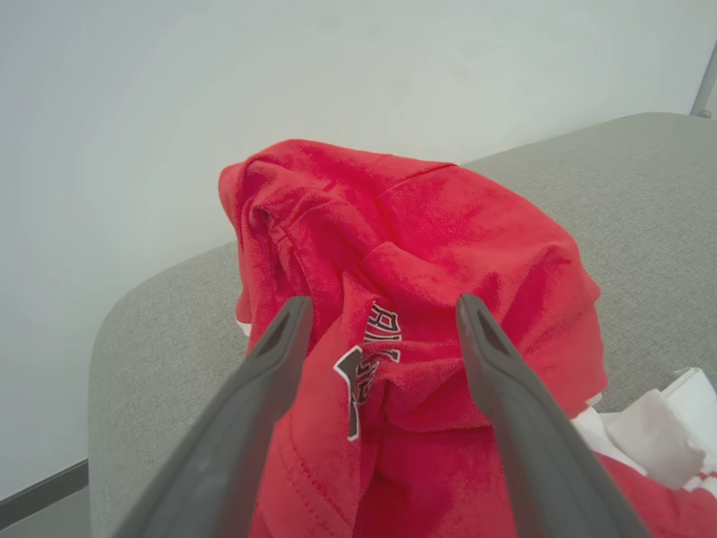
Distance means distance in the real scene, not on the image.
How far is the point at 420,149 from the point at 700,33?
0.675 meters

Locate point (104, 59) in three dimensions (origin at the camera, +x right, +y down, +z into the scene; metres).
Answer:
(-0.225, -0.186, 0.345)

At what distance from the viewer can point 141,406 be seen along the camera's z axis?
0.722 feet

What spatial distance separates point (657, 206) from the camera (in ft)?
1.019

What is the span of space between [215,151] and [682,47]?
2.888 feet

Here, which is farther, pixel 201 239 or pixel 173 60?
pixel 201 239

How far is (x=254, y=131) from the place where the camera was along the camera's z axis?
0.430 meters

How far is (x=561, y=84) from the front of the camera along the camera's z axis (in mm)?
569

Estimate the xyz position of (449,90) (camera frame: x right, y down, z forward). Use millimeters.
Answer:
(124, -244, 494)

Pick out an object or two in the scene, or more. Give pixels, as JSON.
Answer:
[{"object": "clothing", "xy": [428, 239]}]

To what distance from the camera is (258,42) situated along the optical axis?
1.268 feet

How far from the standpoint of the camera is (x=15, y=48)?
31.5 cm

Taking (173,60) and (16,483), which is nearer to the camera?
(173,60)

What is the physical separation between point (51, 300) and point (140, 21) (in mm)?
311

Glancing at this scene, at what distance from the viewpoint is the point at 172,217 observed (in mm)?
441

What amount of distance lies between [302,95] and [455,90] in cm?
21.2

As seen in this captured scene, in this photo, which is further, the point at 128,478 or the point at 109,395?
the point at 109,395

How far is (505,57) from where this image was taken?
19.76 inches
